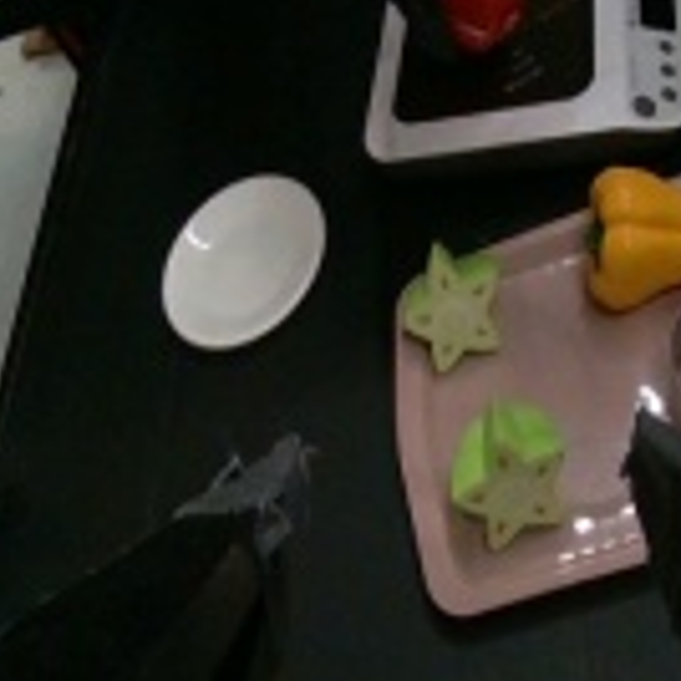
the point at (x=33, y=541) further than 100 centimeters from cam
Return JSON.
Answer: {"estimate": false}
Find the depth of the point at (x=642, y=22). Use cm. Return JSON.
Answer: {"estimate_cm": 46.3}
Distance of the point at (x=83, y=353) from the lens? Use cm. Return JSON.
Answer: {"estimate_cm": 54.6}
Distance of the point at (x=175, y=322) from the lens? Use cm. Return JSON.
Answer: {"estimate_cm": 52.1}
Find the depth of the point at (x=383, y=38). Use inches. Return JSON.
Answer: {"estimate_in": 21.6}
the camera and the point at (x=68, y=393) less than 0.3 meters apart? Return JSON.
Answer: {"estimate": false}
